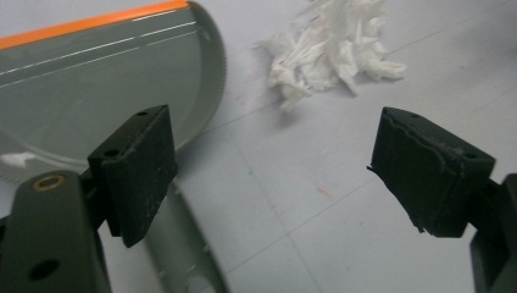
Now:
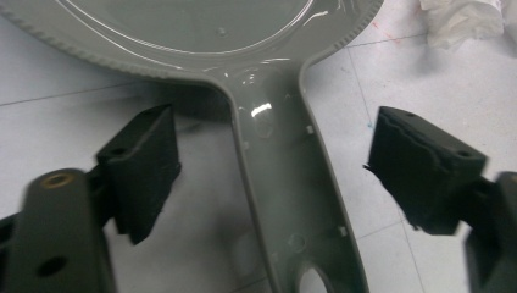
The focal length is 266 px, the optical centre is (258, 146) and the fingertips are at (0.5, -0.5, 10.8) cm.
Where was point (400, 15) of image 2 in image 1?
[260, 92]
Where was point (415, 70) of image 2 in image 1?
[278, 125]
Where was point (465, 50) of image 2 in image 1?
[314, 102]
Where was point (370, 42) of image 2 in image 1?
[241, 116]
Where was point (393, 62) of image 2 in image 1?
[260, 125]
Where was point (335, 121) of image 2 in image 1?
[225, 176]
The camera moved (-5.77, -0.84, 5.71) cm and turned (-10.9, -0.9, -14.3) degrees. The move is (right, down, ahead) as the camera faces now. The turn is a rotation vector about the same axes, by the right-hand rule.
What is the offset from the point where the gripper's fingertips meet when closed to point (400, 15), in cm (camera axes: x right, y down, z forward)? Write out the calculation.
Same point in image 1: (260, 92)
Lens distortion: small
Corrected for the turn = (260, 92) rotated by (10.9, 0.9, 14.3) degrees = (285, 40)
Disparity in x = 285 - 400 = -115 px
Pixels from centre = 285 - 258 = 27 px
Depth = (focal length * move right - pixels from centre * move ahead) / disparity = (266 * (-5.77) - 27 * 5.71) / (-115) = (-1534.82 - 154.17) / (-115) = -1688.99 / (-115) = 14.7 cm
Right of the camera ≈ 8.0 cm
Down from the camera ≈ -7.3 cm
Offset = (right, down, depth) - fingertips = (8.0, -7.3, 14.7) - (0.5, -0.5, 10.8) = (7.5, -6.8, 3.9) cm
Between the fingers? no
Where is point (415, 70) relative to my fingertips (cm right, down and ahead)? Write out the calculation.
Same point in image 1: (278, 125)
Lens distortion: small
Corrected for the turn = (278, 125) rotated by (10.9, 0.9, 14.3) degrees = (294, 80)
Disparity in x = 294 - 415 = -121 px
Pixels from centre = 294 - 258 = 36 px
Depth = (focal length * move right - pixels from centre * move ahead) / disparity = (266 * (-5.77) - 36 * 5.71) / (-121) = (-1534.82 - 205.56) / (-121) = -1740.38 / (-121) = 14.4 cm
Right of the camera = (x - centre x) * depth / focal length = (415 - 258) * 14.4 / 266 = 8.5 cm
Down from the camera = (y - centre y) * depth / focal length = (70 - 146) * 14.4 / 266 = -4.1 cm
Offset = (right, down, depth) - fingertips = (8.5, -4.1, 14.4) - (0.5, -0.5, 10.8) = (8.0, -3.6, 3.6) cm
Between the fingers? no
